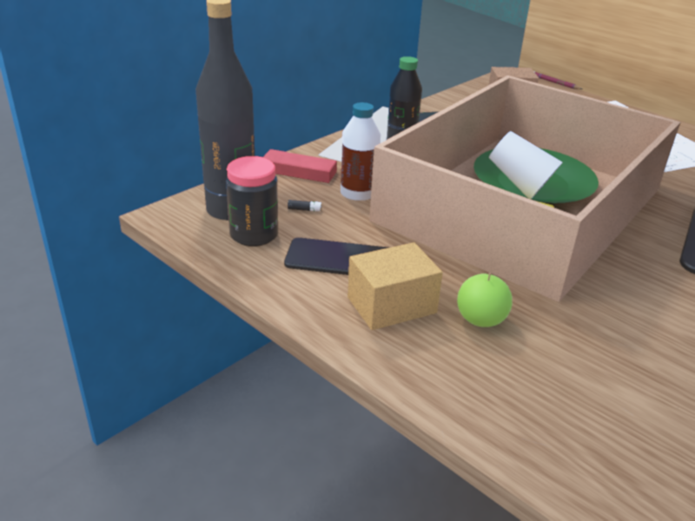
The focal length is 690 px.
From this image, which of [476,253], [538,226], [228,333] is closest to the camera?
[538,226]

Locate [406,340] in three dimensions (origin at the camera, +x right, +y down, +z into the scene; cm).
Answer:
(6.8, 9.4, 81.0)

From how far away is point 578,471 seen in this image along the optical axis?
663 millimetres

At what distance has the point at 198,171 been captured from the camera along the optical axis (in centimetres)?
144.1

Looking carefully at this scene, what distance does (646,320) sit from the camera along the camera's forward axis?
2.818ft

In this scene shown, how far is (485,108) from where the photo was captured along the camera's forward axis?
1.184 metres

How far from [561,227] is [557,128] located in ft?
1.405

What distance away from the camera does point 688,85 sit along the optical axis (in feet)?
4.748

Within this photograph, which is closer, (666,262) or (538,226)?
(538,226)

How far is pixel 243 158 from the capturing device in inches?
37.03

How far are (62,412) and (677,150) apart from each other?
1447mm

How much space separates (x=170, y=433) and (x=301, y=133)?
0.760 meters

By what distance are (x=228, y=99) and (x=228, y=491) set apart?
0.907 meters

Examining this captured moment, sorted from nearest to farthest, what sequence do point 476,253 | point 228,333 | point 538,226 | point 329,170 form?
point 538,226, point 476,253, point 329,170, point 228,333

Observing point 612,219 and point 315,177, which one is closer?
point 612,219

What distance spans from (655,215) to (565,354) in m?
0.400

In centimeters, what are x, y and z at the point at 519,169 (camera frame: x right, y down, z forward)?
(25.3, -13.4, 102.3)

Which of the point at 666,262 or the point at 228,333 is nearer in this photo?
the point at 666,262

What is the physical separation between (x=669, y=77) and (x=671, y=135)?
483mm

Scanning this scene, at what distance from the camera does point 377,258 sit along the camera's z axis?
0.836 m

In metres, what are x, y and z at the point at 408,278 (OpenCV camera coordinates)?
(0.071, 0.021, 0.805)

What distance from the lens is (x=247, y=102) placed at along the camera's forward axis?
932 mm

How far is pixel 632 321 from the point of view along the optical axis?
0.856 metres
